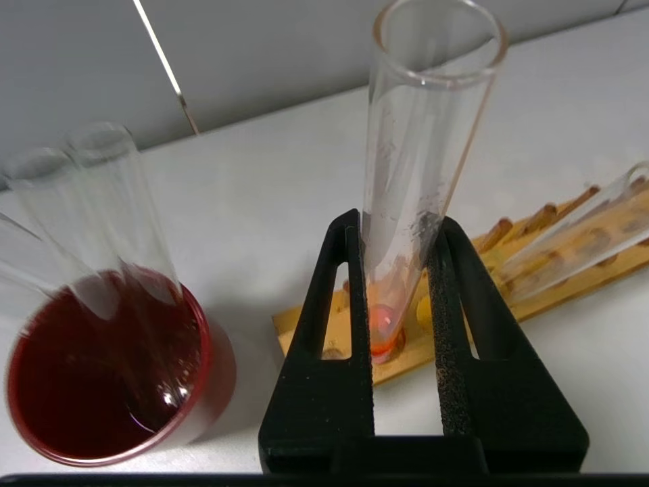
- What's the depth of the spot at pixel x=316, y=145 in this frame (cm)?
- 33.4 cm
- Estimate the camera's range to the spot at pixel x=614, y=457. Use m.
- 0.247 m
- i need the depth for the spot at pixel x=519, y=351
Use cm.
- 8.0 cm
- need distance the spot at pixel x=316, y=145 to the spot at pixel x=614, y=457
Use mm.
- 284 mm
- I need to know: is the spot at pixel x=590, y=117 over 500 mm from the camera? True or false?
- false
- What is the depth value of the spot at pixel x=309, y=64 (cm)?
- 32.4 cm
